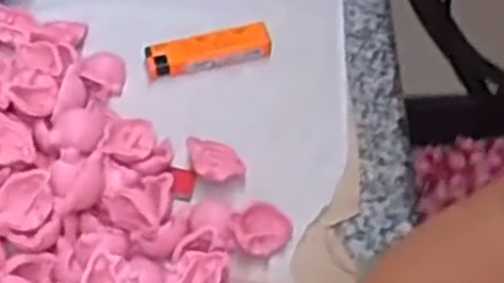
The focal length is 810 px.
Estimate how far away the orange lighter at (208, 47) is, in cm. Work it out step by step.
Endpoints: (144, 64), (271, 38)
Actual size ≈ 8.5 cm
Size in pixels = √((271 − 144)² + (64 − 38)²) = 130 px
Distance = focal length × actual size ÷ size in pixels = 810 × 8.5 ÷ 130 = 53.0 cm
